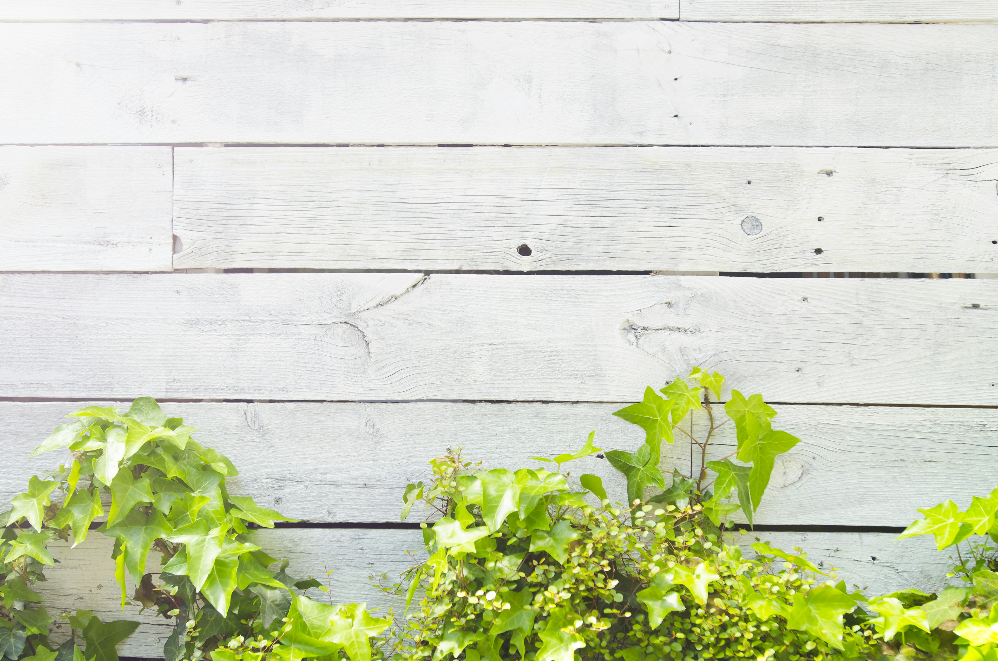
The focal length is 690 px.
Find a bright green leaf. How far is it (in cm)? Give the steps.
Position in the image: (821, 613)
Endpoints: (792, 610), (850, 611)
Size in pixels = √((850 - 792)² + (611 - 610)²) = 58 px
Actual size ≈ 4.6 cm
Distance from the camera = focal length · actual size / size in pixels = 690 · 4.6 / 58 = 54.7 cm
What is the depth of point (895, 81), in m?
0.636
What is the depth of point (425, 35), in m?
0.643
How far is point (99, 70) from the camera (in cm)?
64.8
